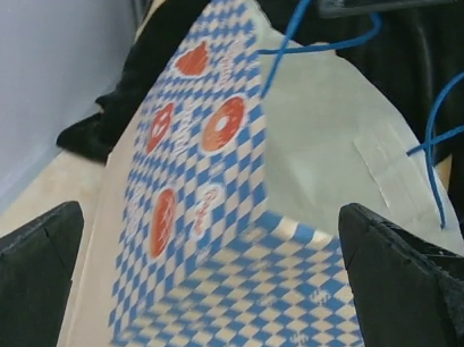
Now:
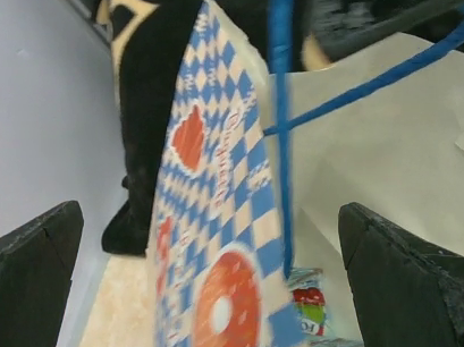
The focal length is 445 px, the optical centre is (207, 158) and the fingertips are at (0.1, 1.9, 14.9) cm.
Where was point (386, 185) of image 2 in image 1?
[302, 154]
